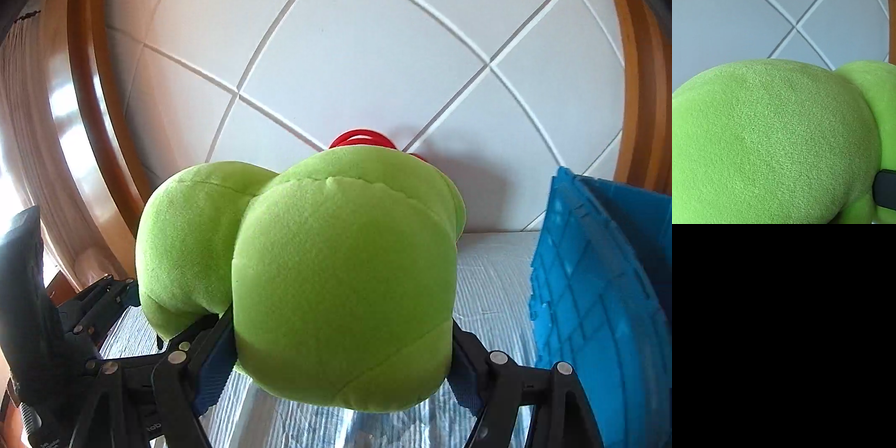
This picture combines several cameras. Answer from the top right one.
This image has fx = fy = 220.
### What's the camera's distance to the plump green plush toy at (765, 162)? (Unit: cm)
7.1 centimeters.

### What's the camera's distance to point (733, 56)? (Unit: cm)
57.9 centimeters.

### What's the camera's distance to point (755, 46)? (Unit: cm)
60.4 centimeters.

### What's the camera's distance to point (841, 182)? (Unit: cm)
8.0 centimeters.

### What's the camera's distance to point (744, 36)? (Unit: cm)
57.8 centimeters.

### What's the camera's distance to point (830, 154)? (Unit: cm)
7.8 centimeters.

